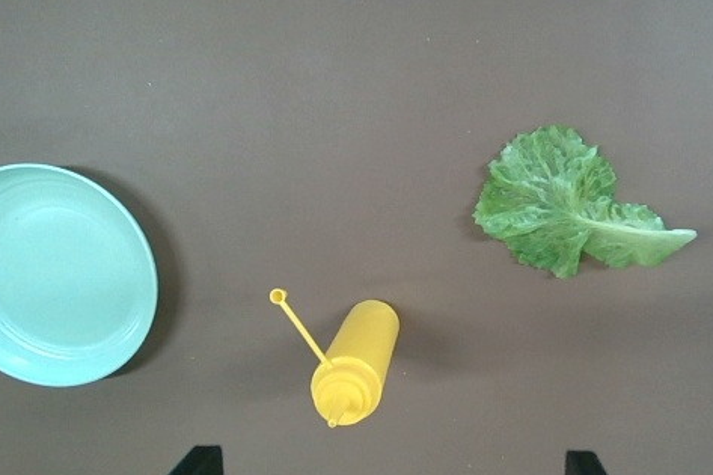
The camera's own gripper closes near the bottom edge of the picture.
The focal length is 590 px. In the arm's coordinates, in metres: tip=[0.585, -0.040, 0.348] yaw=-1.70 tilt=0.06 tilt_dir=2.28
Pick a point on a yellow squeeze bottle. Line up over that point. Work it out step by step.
Yellow squeeze bottle: at (351, 370)
Where the gripper would land: (439, 253)
Gap right in the image ≈ -0.053 m
Gap up in the image ≈ -0.052 m
Image right, in the arm's axes = (cos(yaw), sin(yaw)) = (cos(-1.70), sin(-1.70)) = (-0.129, -0.992)
Image up, in the arm's axes = (-sin(yaw), cos(yaw)) = (0.992, -0.129)
Move = gap right × image right + gap up × image up = -0.053 × (-0.129, -0.992) + (-0.052) × (0.992, -0.129) = (-0.045, 0.059) m
Goal = tip + move = (0.585, -0.040) + (-0.045, 0.059) = (0.540, 0.019) m
Distance to move = √((-0.045)² + 0.059²) = 0.074 m
Lined up before the move (within 0.02 m)? 0.074 ≥ 0.02, so no
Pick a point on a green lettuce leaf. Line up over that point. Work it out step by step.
Green lettuce leaf: at (546, 202)
Where the gripper would land: (439, 253)
Gap right in the image ≈ 0.090 m
Gap up in the image ≈ 0.046 m
Image right, in the arm's axes = (cos(yaw), sin(yaw)) = (cos(-1.70), sin(-1.70)) = (-0.129, -0.992)
Image up, in the arm's axes = (-sin(yaw), cos(yaw)) = (0.992, -0.129)
Move = gap right × image right + gap up × image up = 0.090 × (-0.129, -0.992) + 0.046 × (0.992, -0.129) = (0.034, -0.095) m
Goal = tip + move = (0.585, -0.040) + (0.034, -0.095) = (0.619, -0.135) m
Distance to move = √(0.034² + (-0.095)²) = 0.101 m
Lined up before the move (within 0.02 m)? 0.101 ≥ 0.02, so no
